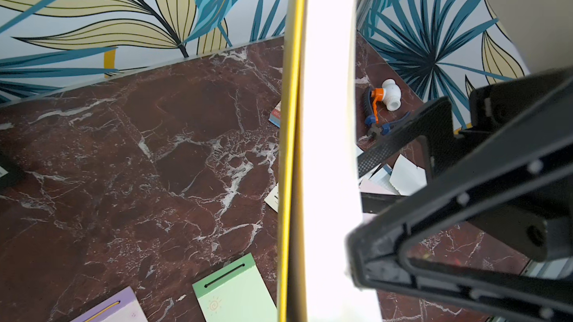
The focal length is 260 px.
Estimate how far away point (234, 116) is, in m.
0.524
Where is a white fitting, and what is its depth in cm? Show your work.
Position in the image: (393, 93)
Edges: (391, 79), (392, 110)
Apparent span = √((392 − 391)² + (110 − 79)²) = 31 px
Real span ≈ 7.6 cm
Distance from the camera = focal length × real span / apparent span = 260 × 7.6 / 31 = 63.7 cm
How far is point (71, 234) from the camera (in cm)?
37.1
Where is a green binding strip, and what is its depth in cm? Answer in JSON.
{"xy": [244, 263], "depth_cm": 38.8}
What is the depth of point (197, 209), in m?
0.425
